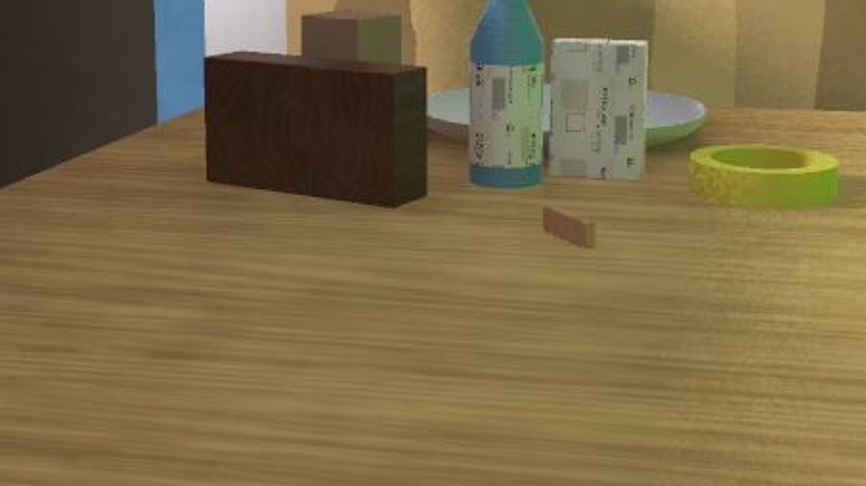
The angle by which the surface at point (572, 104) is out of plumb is 0°.
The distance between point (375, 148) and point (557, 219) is 0.145 metres.
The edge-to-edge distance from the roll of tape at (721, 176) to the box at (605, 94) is 0.037 metres.
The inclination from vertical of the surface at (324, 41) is 0°.
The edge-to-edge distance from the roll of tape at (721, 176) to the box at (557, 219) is 0.143 metres.
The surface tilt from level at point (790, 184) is 89°.
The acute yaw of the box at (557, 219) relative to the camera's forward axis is 26°.
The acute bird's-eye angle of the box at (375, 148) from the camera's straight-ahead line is 59°.
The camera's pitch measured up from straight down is 75°.
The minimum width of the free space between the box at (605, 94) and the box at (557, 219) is 0.159 metres.
